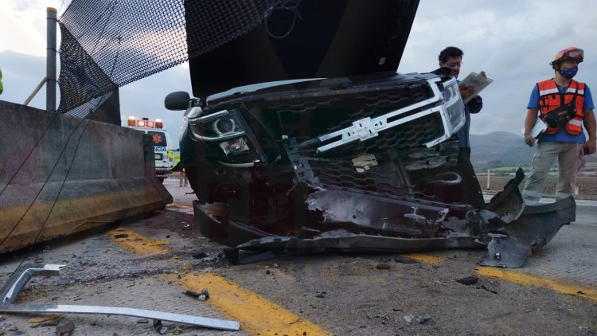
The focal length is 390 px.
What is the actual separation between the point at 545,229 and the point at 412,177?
1.10 m

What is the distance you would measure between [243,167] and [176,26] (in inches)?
57.0

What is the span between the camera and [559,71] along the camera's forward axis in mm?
3910

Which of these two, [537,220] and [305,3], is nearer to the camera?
[537,220]

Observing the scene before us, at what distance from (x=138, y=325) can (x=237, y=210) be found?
1804 mm

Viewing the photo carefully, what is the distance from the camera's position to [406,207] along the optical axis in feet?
9.06

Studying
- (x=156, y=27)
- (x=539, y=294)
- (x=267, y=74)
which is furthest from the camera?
(x=267, y=74)

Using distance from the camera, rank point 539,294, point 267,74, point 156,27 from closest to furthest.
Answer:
point 539,294, point 156,27, point 267,74

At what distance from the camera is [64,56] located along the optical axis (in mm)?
4941

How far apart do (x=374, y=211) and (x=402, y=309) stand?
88 cm

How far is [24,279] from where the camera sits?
221 centimetres

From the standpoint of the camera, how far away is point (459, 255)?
2.90 meters

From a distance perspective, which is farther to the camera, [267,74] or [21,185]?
[267,74]

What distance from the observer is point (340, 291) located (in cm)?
220

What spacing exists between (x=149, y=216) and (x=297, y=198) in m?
3.07

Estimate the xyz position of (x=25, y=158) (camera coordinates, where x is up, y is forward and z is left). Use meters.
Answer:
(0.08, 3.29, 2.32)

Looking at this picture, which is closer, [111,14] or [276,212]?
[276,212]

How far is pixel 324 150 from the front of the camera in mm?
2883

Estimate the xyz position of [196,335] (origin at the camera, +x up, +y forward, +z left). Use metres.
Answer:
(-0.74, 1.70, 0.45)

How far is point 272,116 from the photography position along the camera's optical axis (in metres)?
2.94

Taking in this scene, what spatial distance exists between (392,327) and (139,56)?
11.4ft

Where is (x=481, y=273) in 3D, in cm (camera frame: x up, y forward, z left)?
(-68, 249, -118)

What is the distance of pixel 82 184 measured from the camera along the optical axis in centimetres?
390
